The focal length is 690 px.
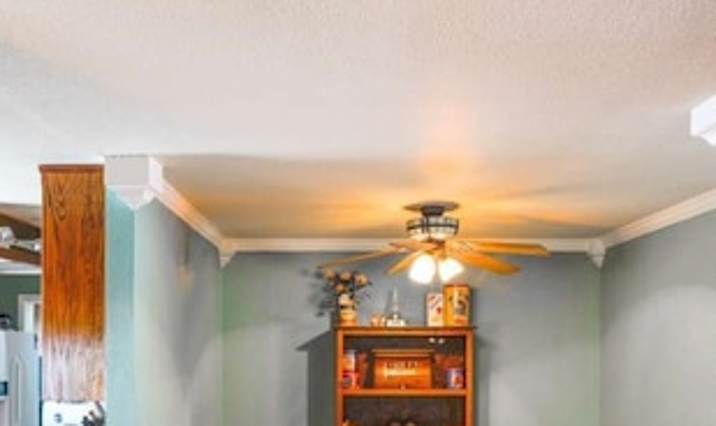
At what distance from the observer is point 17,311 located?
5.83m

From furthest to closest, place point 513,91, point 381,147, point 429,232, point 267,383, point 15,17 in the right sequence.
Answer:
point 267,383, point 429,232, point 381,147, point 513,91, point 15,17

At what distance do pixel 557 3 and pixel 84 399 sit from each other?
102 inches

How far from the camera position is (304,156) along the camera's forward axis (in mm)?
2776

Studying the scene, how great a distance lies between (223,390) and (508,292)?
2244mm

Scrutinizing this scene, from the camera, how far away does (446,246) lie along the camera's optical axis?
363cm

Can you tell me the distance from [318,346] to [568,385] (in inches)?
73.6

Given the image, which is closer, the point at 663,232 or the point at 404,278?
the point at 663,232

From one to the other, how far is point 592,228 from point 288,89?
10.5 feet

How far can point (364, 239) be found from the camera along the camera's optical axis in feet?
16.9

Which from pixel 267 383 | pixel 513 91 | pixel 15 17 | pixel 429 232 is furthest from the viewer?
pixel 267 383

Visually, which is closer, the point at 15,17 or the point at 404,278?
the point at 15,17

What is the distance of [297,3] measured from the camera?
4.92 feet

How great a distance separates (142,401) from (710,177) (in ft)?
8.89

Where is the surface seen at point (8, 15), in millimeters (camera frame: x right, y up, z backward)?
(-772, 429, -1539)

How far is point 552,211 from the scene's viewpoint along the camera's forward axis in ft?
13.4

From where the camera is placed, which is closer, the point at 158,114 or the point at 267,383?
the point at 158,114

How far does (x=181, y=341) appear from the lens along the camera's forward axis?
3.68m

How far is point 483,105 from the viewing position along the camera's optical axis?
7.13 ft

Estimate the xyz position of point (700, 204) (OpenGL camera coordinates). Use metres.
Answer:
(1.77, 0.02, -3.71)

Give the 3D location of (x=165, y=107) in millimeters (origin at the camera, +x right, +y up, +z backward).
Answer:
(-609, 323, -2192)

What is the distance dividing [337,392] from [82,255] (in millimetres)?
2295

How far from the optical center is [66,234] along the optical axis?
3.04 meters
